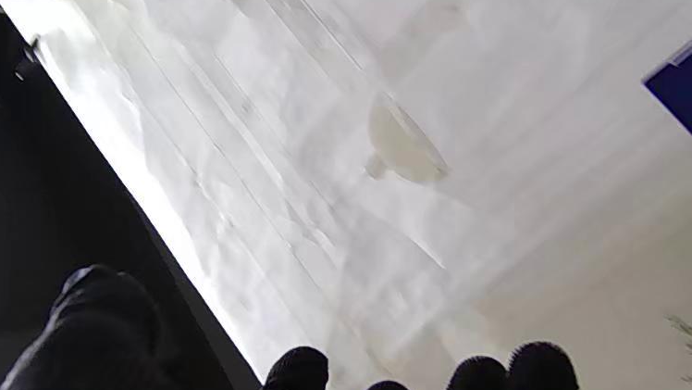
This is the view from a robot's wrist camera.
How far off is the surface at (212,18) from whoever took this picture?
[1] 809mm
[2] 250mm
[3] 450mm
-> 1
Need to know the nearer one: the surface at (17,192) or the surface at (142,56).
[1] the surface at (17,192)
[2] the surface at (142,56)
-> 2
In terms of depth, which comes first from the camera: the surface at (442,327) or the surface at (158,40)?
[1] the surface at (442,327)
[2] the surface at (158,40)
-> 1
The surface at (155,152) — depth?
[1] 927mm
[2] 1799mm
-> 1
